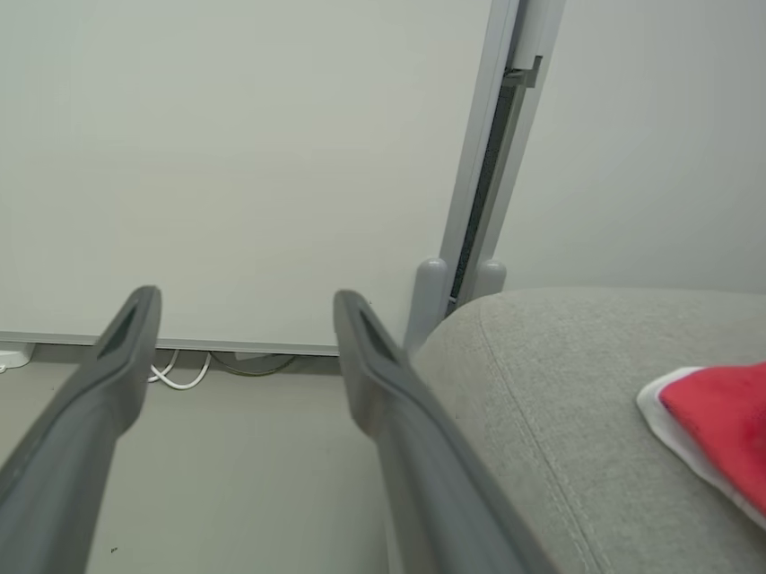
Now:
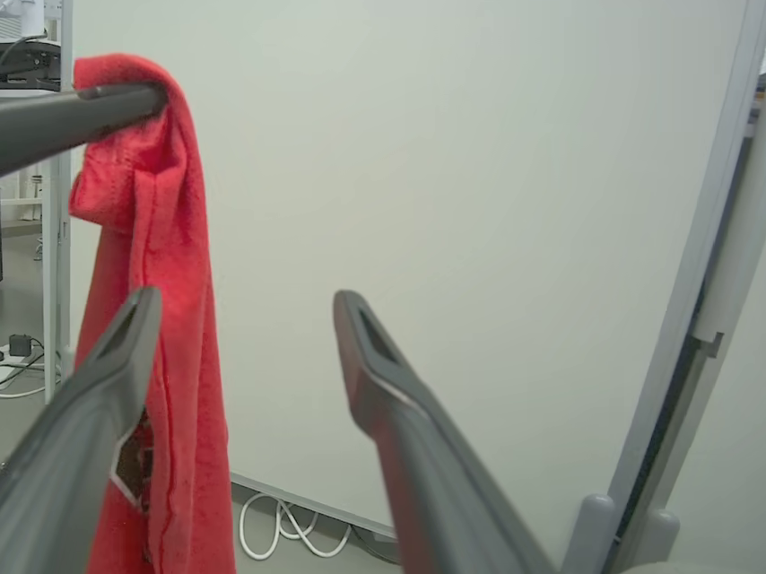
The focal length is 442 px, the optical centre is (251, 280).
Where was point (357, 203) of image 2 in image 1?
out of view
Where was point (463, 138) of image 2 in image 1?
out of view
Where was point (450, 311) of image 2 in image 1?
[259, 85]
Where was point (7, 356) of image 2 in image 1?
out of view
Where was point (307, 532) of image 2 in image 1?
[166, 371]
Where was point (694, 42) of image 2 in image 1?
out of view
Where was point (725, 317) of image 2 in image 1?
[543, 35]
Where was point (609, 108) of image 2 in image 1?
out of view
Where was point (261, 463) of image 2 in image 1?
[98, 316]
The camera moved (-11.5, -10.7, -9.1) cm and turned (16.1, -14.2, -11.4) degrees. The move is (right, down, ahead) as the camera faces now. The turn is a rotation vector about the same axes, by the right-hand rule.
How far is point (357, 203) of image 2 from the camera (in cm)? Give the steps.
Same point in image 1: out of view, so can't triangulate
Estimated depth ≈ 65.5 cm
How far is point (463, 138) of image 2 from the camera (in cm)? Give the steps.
Same point in image 1: out of view, so can't triangulate
Estimated depth ≈ 58.5 cm
